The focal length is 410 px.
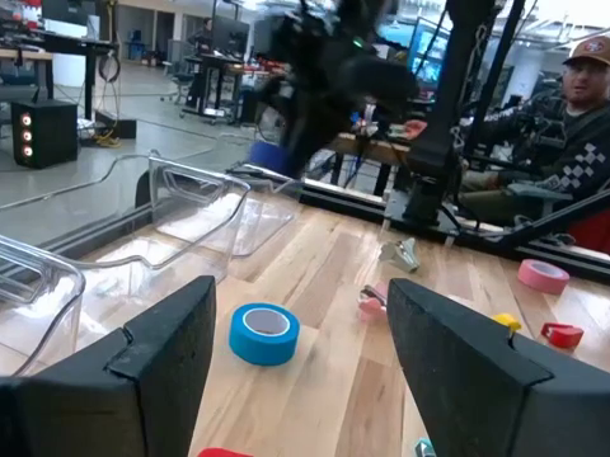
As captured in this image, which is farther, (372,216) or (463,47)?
(372,216)

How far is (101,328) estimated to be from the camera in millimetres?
318

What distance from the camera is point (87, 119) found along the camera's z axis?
4212 millimetres

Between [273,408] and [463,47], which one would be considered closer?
[273,408]

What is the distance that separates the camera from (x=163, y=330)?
0.072 meters

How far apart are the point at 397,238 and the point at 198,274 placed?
0.372m

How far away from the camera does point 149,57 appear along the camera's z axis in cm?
489.2

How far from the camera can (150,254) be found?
18.95 inches

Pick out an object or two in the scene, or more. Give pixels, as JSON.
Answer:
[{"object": "person", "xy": [582, 108]}]

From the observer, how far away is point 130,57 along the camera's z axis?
4884 millimetres

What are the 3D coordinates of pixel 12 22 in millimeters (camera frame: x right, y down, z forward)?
(-2566, -1815, 3368)

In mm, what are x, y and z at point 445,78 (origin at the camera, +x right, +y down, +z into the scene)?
(210, -227, 642)

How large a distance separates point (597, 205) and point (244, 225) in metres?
0.547

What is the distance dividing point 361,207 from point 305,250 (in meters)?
0.231

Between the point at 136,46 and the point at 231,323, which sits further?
the point at 136,46

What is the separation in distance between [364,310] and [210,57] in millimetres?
4796

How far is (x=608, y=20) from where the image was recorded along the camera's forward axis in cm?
393.2

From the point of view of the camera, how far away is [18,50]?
3191 millimetres
